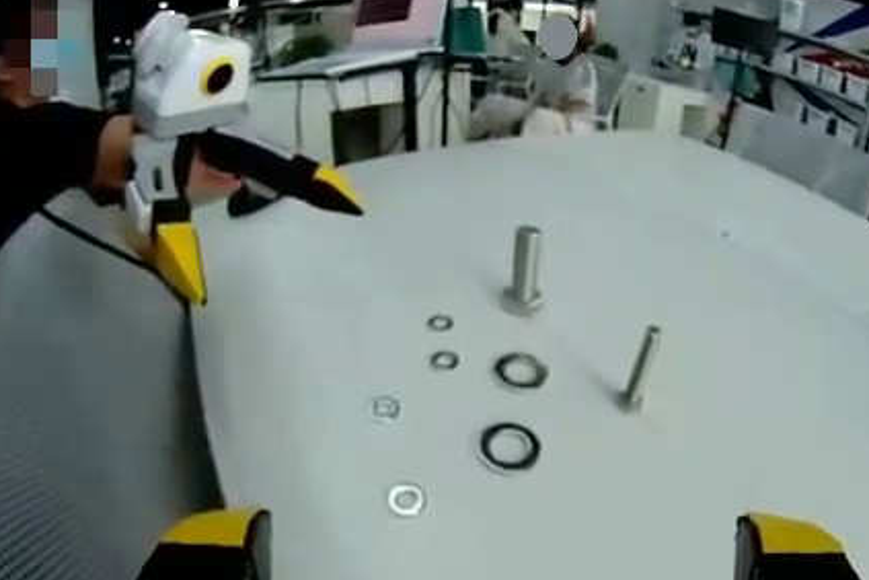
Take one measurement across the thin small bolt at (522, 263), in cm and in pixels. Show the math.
True span ≈ 6.8 cm
Edges: (522, 227), (522, 315)
Apparent span = 315 − 227 = 88 px
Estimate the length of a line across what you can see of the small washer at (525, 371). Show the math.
True span ≈ 3.5 cm
Edges: (494, 371), (547, 371)
Apparent span = 547 − 494 = 53 px
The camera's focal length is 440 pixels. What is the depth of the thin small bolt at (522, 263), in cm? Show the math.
Distance from the camera = focal length × true span ÷ apparent span = 440 × 6.8 ÷ 88 = 34.0 cm
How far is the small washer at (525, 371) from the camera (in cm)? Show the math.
Distance from the camera = focal length × true span ÷ apparent span = 440 × 3.5 ÷ 53 = 29.1 cm
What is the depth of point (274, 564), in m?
0.170
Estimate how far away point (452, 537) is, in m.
0.192
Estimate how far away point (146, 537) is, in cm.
16.4
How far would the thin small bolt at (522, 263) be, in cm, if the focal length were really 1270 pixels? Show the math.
Distance from the camera = focal length × true span ÷ apparent span = 1270 × 6.8 ÷ 88 = 98.1 cm
